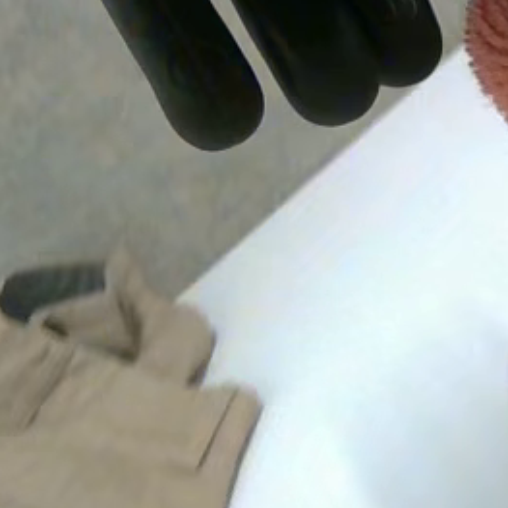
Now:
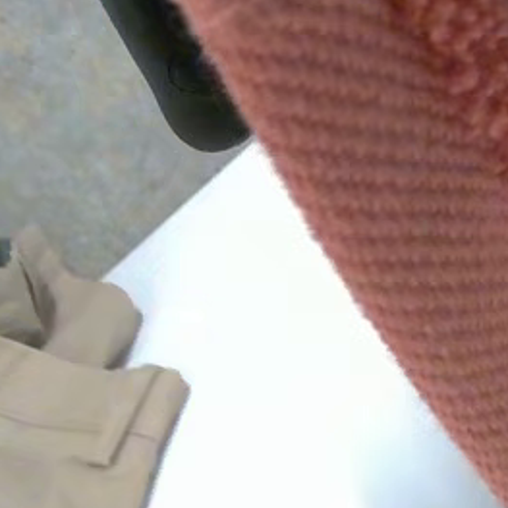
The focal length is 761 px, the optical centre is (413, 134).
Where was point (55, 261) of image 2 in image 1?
[139, 284]
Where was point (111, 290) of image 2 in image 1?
[189, 312]
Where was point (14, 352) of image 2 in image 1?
[113, 368]
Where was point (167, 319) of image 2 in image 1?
[240, 339]
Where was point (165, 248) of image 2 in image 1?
[235, 272]
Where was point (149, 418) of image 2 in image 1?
[229, 430]
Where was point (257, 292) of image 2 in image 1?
[322, 320]
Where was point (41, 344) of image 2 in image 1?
[133, 360]
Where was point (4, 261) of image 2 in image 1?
[99, 285]
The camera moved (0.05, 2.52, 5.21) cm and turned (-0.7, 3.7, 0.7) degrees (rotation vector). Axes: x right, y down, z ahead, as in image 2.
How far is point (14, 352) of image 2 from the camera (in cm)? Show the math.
Same point in image 1: (113, 368)
Lens distortion: small
Without the rotation = (113, 368) rotated by (0.7, -3.7, -0.7) degrees = (59, 368)
Disparity in x = 59 - 14 = 45 px
Pixels from centre = 59 - 413 = -354 px
Depth = (focal length * move right - pixels from centre * move ahead) / disparity = (761 * 0.05 - (-354) * 5.21) / 45 = (38.05 - (-1844.34)) / 45 = 1882.39 / 45 = 41.8 cm
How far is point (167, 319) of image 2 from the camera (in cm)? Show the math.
Same point in image 1: (240, 339)
Lens distortion: small
Without the rotation = (240, 339) rotated by (0.7, -3.7, -0.7) degrees = (191, 335)
Disparity in x = 191 - 167 = 24 px
Pixels from centre = 191 - 413 = -222 px
Depth = (focal length * move right - pixels from centre * move ahead) / disparity = (761 * 0.05 - (-222) * 5.21) / 24 = (38.05 - (-1156.62)) / 24 = 1194.67 / 24 = 49.8 cm
